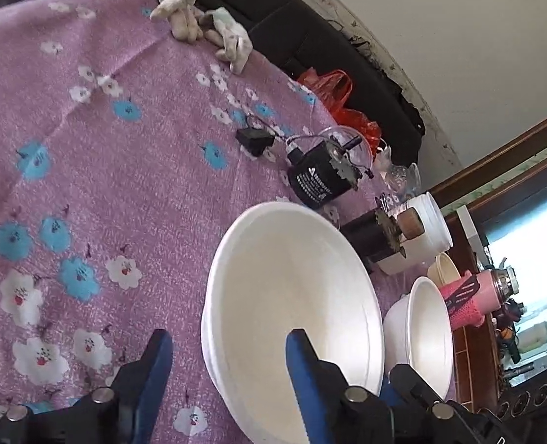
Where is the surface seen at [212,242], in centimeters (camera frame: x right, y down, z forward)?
(-4.1, 1.4, 20.1)

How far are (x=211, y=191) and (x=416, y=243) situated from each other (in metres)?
0.276

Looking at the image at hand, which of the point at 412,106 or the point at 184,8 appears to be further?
the point at 412,106

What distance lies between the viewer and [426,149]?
5.456 feet

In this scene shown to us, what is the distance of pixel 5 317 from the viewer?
0.088m

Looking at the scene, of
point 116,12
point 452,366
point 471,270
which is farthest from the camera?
point 471,270

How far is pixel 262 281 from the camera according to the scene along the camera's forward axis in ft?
0.615

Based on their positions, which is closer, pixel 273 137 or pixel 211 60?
pixel 273 137

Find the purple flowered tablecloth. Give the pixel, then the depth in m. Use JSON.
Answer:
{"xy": [34, 173], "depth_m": 0.126}

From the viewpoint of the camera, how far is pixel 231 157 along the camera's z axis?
26.7 centimetres

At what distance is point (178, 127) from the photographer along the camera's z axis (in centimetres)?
23.5

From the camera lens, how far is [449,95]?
1419mm

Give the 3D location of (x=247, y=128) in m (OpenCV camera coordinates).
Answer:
(-0.024, -0.095, 0.295)

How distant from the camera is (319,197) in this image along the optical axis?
12.49 inches

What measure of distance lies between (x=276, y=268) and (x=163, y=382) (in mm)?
115

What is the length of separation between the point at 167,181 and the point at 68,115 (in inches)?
3.39

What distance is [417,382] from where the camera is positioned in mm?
159

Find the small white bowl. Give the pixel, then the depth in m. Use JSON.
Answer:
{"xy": [292, 305], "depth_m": 0.206}

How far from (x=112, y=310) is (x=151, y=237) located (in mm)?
52
